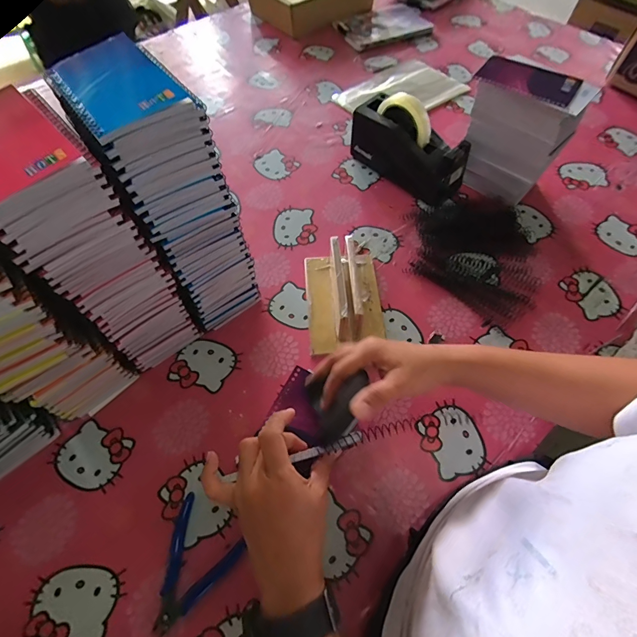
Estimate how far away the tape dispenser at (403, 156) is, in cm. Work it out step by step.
Edge pixels: (354, 110), (462, 180)
Physical span ≈ 22.0 cm
Span in the image = √((462 − 354)² + (180 − 110)²) = 129 px
Focal length ≈ 360 px
Depth = focal length × physical span / span in the image = 360 × 22.0 / 129 = 61.4 cm
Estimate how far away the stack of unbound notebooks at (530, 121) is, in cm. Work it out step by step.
Edge pixels: (538, 66), (489, 196)
Physical span ≈ 22.2 cm
Span in the image = √((538 − 489)² + (196 − 66)²) = 139 px
Depth = focal length × physical span / span in the image = 360 × 22.2 / 139 = 57.5 cm
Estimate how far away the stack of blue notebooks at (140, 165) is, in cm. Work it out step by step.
Edge pixels: (96, 44), (254, 303)
Physical span ≈ 35.5 cm
Span in the image = √((254 − 96)² + (303 − 44)²) = 303 px
Depth = focal length × physical span / span in the image = 360 × 35.5 / 303 = 42.2 cm
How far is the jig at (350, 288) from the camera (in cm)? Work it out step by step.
Edge pixels: (333, 236), (348, 342)
Physical span ≈ 15.0 cm
Span in the image = √((348 − 333)² + (342 − 236)²) = 107 px
Depth = focal length × physical span / span in the image = 360 × 15.0 / 107 = 50.5 cm
